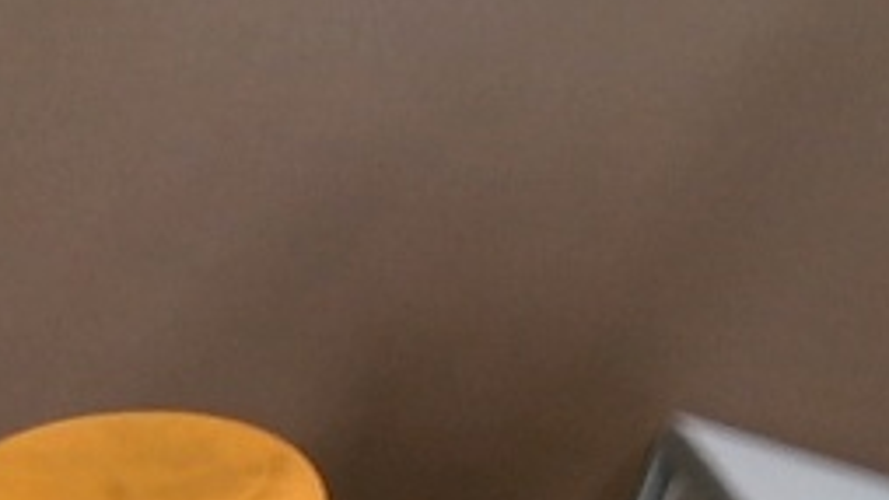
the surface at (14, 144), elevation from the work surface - 0.0 cm
